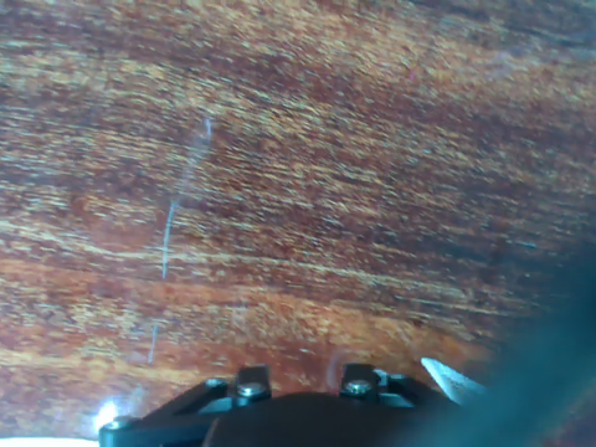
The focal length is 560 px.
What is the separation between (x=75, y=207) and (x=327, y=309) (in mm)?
138

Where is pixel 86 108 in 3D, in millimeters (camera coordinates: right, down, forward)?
(-100, -54, 269)

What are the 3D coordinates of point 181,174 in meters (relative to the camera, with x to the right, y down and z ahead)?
(-0.057, -0.024, 0.280)

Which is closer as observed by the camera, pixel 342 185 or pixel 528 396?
pixel 342 185

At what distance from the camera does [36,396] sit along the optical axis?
0.961 ft

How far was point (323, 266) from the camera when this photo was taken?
0.979ft

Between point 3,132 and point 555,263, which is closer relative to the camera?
point 3,132

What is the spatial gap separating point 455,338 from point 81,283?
20.2cm

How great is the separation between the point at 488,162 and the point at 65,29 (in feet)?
0.720

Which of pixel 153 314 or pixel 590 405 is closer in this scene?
pixel 153 314

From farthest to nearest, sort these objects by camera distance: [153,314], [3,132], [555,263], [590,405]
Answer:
[590,405] > [555,263] > [153,314] > [3,132]

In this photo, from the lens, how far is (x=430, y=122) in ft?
0.954

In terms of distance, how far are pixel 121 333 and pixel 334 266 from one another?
0.378 feet

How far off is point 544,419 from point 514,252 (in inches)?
4.18

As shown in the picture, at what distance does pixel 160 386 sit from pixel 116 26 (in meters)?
0.181

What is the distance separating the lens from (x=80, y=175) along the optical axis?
0.274 metres

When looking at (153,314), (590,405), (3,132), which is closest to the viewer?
(3,132)

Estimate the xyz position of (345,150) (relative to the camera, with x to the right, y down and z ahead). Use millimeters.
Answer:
(25, -37, 288)

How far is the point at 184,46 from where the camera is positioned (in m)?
0.269

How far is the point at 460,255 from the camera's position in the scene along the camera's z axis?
12.06 inches

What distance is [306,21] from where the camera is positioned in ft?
0.897

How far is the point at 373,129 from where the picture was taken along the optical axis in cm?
28.8

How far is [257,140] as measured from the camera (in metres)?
0.281
